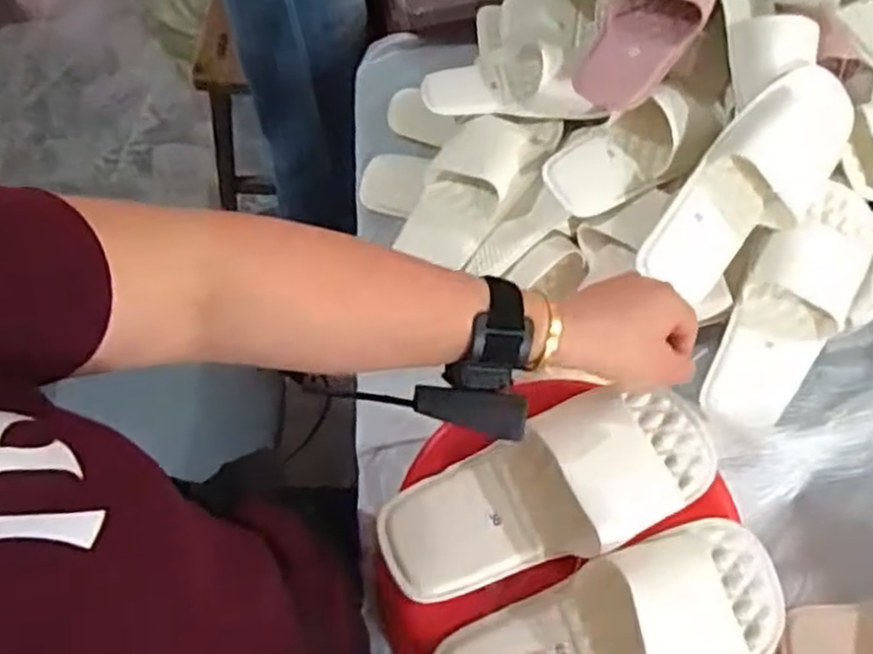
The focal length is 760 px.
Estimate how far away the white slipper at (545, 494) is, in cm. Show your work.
Opposite edges: (391, 575), (701, 419)
Actual span across the view ~ 23.4 cm
Apparent span = sqrt((701 - 391)**2 + (575 - 419)**2) = 347 px
Distance from the camera = focal length * actual span / apparent span = 760 * 23.4 / 347 = 51.3 cm
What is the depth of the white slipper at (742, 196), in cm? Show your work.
Opposite edges: (836, 78), (674, 289)
Actual span across the view ~ 26.3 cm
Apparent span = sqrt((836 - 674)**2 + (289 - 78)**2) = 266 px
Distance from the camera = focal length * actual span / apparent span = 760 * 26.3 / 266 = 75.1 cm
